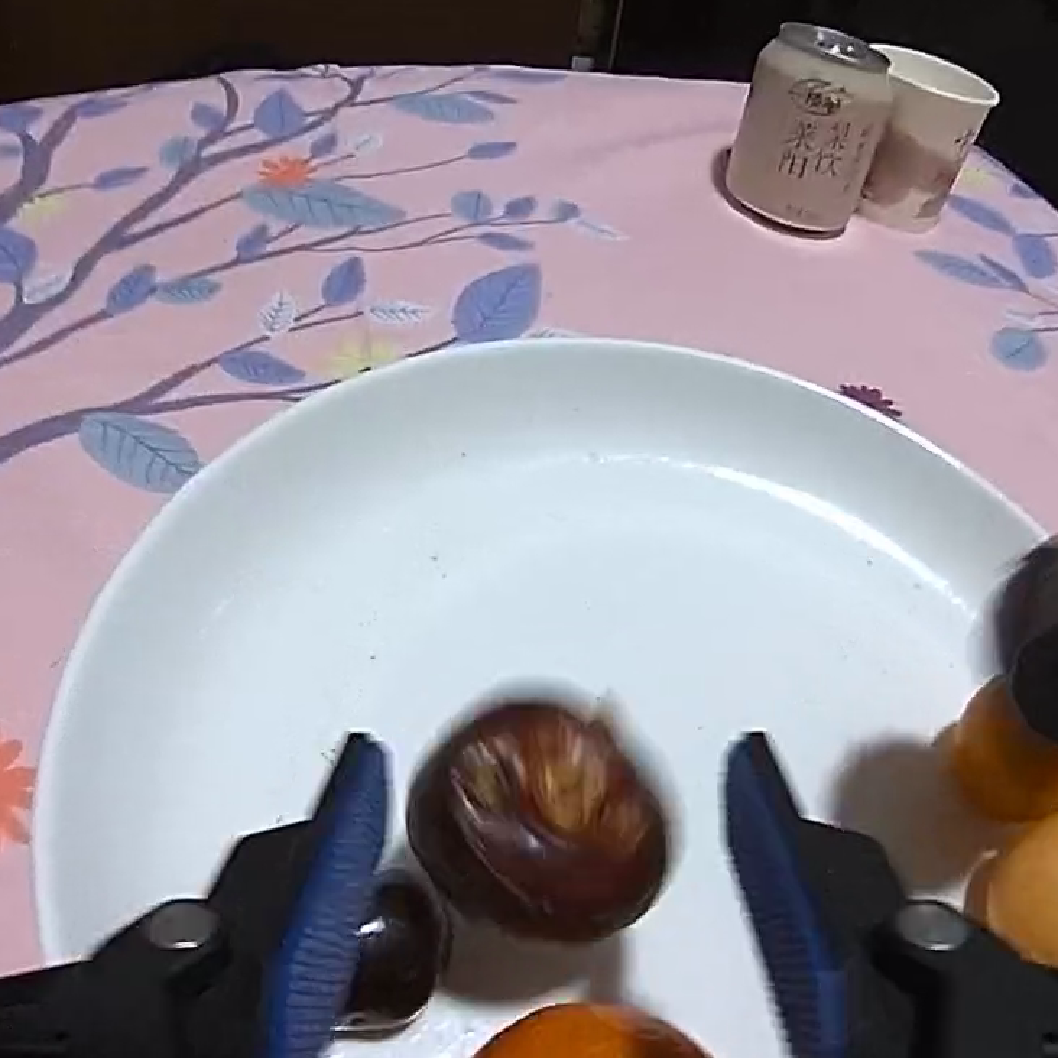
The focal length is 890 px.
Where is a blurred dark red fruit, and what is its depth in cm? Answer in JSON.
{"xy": [535, 820], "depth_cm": 14.7}
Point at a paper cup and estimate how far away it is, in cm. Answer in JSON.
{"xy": [930, 138], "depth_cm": 37.1}
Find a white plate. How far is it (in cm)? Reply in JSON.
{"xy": [568, 484], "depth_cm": 23.4}
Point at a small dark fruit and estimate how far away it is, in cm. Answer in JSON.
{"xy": [402, 954], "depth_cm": 13.1}
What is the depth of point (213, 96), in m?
0.390
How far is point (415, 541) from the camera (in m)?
0.214
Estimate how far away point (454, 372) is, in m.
0.225
